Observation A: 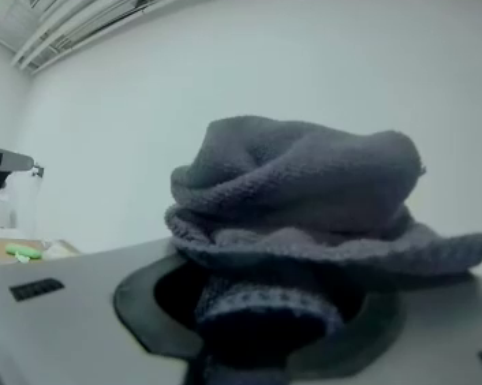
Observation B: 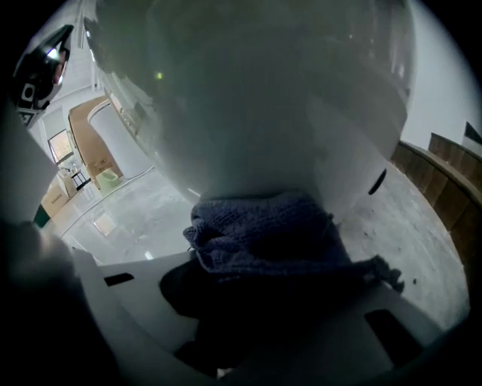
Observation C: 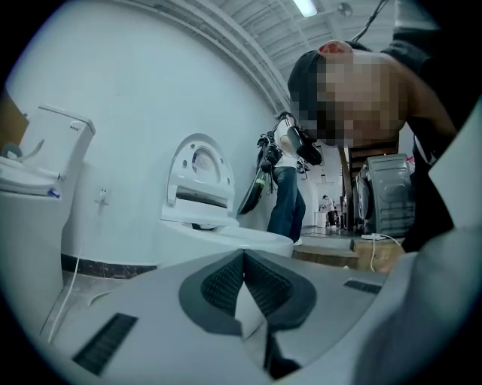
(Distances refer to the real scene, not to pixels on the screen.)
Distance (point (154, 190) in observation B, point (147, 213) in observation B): 109 mm
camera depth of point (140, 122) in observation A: 1117 mm
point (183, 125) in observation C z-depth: 697 mm
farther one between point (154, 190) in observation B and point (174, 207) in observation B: Point (154, 190) in observation B
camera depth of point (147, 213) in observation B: 213 mm
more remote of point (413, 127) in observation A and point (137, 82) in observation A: Point (137, 82) in observation A
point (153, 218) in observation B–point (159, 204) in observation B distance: 45 mm
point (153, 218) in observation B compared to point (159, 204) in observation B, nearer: Point (153, 218) in observation B
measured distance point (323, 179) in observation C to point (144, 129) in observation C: 5903 mm
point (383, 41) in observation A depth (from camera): 630 mm
